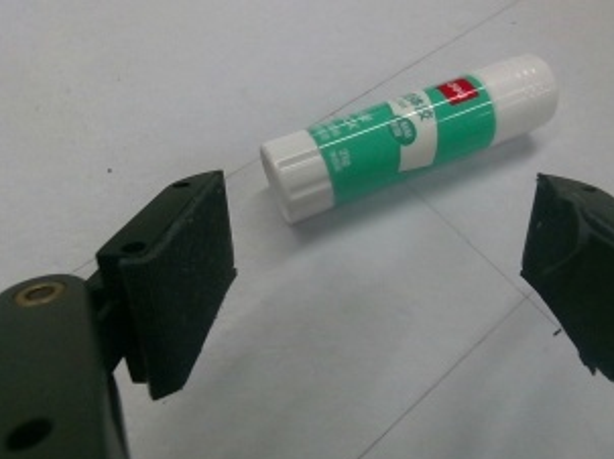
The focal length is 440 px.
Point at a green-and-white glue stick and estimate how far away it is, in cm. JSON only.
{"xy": [360, 151], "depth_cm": 12.9}
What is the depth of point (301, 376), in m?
0.121
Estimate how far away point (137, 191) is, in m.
0.144
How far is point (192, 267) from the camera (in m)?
0.085
